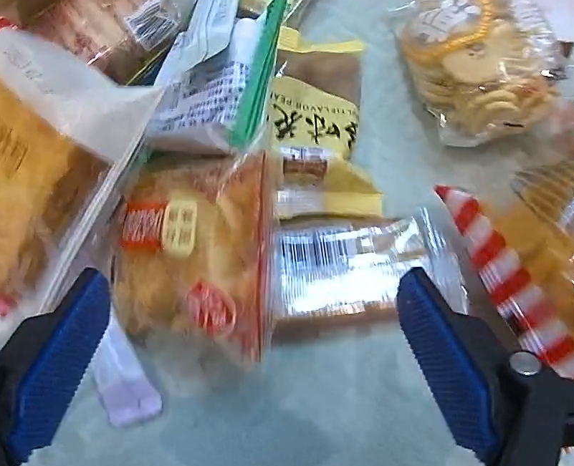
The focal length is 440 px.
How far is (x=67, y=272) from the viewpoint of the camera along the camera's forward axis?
151 mm

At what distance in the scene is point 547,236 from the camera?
0.441 feet

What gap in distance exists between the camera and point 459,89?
0.551 feet

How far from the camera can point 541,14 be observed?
6.56 inches

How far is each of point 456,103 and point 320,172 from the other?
0.066m

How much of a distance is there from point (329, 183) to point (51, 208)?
10.4cm

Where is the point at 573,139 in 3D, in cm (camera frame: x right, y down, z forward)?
(11.3, -3.1, 14.5)

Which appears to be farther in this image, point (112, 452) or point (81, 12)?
point (81, 12)

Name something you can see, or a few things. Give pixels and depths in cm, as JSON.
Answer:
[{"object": "orange cracker pack", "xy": [190, 251], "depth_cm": 13.5}]

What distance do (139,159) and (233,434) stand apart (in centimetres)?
10.7

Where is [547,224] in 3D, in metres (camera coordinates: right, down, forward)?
(0.091, 0.000, 0.136)

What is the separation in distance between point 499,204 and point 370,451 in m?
0.103

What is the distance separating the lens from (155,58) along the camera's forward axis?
18.0 centimetres

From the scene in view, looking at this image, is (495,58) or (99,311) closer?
(99,311)

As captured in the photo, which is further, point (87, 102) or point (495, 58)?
point (495, 58)

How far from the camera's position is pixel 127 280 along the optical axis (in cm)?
15.2

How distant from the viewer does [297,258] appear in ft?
0.562

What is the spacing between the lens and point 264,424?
155 mm
